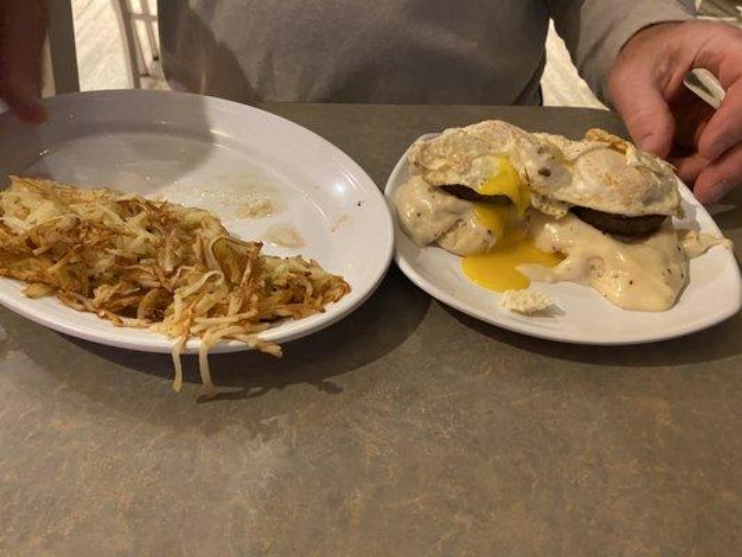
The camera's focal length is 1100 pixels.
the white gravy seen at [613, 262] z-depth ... 70.9 centimetres
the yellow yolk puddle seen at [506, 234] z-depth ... 74.0 centimetres
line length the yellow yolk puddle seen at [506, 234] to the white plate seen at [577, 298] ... 7.0 centimetres
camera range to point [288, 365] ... 64.6 centimetres
